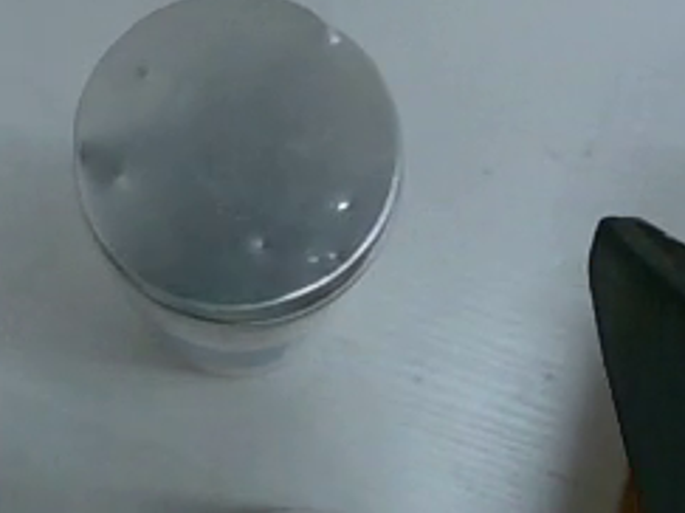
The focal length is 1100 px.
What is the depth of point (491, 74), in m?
0.357
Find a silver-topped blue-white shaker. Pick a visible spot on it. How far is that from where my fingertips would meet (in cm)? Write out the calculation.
Where the fingertips would meet: at (285, 245), depth ≈ 14.9 cm
Silver-topped blue-white shaker: at (238, 164), depth ≈ 19.0 cm
Ahead = object depth - fingertip depth = 19.0 - 14.9 = 4.1 cm
Right of the fingertips ≈ -1.0 cm
Down from the fingertips ≈ -0.9 cm
Total distance = sqrt(ahead^2 + right^2 + down^2) = sqrt(4.1^2 + (-1.0)^2 + (-0.9)^2) = 4.3 cm
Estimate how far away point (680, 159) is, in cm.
35.3
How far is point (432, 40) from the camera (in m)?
0.359
